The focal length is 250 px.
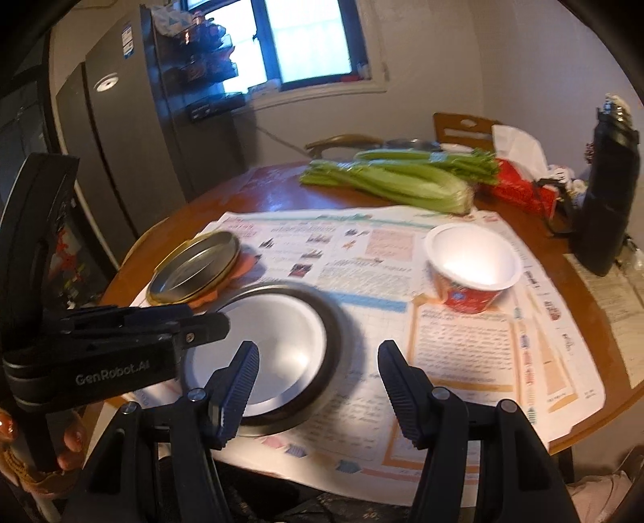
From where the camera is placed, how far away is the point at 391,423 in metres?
0.159

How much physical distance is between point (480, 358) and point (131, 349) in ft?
0.808

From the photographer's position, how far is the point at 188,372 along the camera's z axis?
157mm

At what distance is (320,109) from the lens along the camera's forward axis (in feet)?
3.858

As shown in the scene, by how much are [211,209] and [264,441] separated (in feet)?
1.825

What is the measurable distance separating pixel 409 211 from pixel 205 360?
1.216 feet

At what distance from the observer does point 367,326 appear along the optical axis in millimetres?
230

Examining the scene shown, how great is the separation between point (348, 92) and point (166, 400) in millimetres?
1514

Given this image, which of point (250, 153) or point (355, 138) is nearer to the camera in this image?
point (355, 138)

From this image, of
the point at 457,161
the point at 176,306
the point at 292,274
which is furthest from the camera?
the point at 457,161

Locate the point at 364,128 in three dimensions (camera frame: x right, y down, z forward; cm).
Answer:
(26.3, -88.3, 122.0)

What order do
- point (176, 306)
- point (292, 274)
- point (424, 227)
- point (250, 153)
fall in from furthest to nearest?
point (250, 153)
point (424, 227)
point (292, 274)
point (176, 306)

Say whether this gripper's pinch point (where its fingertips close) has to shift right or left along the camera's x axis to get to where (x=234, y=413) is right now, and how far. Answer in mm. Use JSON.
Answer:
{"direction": "left", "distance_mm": 32}

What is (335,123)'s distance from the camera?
4.013ft

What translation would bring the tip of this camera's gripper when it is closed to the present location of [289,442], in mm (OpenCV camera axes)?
(-24, 86, 29)

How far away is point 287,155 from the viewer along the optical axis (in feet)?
4.577

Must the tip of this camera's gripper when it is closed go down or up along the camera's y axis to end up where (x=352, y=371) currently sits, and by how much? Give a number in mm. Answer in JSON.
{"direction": "down", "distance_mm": 40}

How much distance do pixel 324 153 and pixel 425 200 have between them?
45.90 inches

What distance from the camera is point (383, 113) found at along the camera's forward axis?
3.739ft

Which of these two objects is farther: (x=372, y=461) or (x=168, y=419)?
(x=372, y=461)

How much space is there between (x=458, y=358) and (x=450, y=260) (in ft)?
0.395

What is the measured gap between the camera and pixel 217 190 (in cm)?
70.0

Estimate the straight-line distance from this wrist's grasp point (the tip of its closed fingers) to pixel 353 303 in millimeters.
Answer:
131

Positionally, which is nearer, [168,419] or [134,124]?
[168,419]

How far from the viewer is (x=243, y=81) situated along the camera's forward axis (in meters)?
1.131

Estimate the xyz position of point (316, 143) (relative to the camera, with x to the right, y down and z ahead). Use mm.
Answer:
(-20, -808, 1289)

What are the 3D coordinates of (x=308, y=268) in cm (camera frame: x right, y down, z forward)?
(-1.3, -1.6, 31.1)
